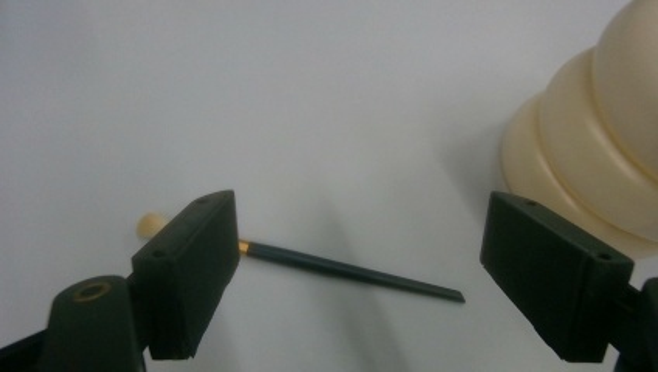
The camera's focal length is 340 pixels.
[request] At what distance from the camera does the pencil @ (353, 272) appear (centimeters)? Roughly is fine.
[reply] approximately 16 cm
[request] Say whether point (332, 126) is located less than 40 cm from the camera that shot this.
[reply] yes
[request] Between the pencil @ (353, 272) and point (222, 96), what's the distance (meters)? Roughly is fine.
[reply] approximately 0.13 m
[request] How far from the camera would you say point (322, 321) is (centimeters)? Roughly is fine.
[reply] approximately 16 cm
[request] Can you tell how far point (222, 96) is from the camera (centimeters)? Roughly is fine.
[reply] approximately 20 cm
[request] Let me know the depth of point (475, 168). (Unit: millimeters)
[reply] approximately 201 mm
